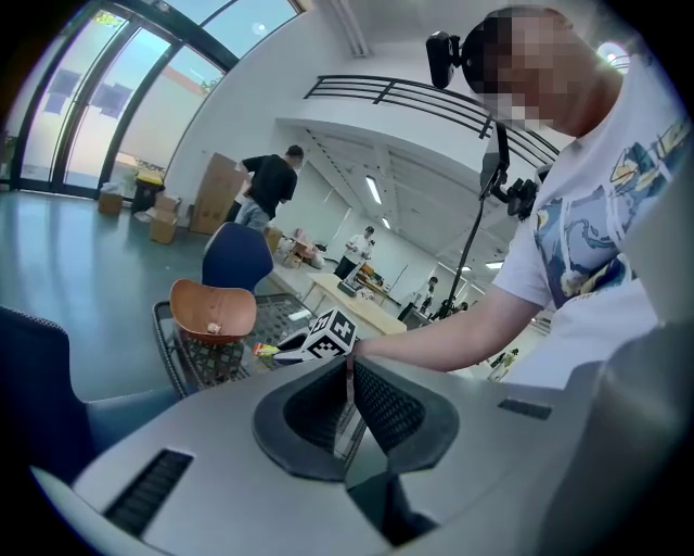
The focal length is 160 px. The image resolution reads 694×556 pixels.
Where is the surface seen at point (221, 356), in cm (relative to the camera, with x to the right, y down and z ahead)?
(-33.2, 21.3, 33.7)

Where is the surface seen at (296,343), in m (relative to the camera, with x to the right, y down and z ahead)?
(-0.124, 0.163, 0.361)

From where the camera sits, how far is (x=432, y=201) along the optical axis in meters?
2.864

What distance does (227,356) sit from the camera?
348 mm

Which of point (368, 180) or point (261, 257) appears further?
point (368, 180)

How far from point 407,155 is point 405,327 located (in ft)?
8.572

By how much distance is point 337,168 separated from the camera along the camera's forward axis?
4025 mm

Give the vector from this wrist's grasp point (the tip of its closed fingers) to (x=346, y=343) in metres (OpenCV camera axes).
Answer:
(-0.013, 0.065, 0.160)

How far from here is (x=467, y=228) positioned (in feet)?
9.614

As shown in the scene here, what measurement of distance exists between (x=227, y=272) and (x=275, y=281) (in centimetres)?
183.2

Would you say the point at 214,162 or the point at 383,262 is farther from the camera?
the point at 383,262

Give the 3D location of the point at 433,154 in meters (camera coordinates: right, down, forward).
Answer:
(0.956, -1.371, 1.495)

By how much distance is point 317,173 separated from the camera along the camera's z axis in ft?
12.659

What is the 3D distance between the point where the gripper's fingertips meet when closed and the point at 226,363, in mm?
426

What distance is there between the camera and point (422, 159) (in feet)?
6.649

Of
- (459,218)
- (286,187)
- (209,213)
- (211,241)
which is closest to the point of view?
(211,241)

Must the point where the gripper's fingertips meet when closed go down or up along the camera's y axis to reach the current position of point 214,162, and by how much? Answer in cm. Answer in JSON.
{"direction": "up", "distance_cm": 183.6}

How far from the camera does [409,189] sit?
9.760 ft

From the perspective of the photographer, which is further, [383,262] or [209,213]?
[383,262]

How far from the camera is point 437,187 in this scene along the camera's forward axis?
2.423 metres

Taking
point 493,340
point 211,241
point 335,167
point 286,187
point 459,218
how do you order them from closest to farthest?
point 493,340 < point 211,241 < point 286,187 < point 459,218 < point 335,167

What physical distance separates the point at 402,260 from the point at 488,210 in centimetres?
267.0

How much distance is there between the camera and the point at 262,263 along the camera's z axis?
0.980 meters

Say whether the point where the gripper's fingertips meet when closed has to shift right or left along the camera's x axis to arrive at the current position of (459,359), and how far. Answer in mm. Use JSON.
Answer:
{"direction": "right", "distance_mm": 199}

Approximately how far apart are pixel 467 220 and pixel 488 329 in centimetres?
336.6

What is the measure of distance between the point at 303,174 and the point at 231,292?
4.081 metres

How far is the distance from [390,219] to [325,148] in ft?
8.416
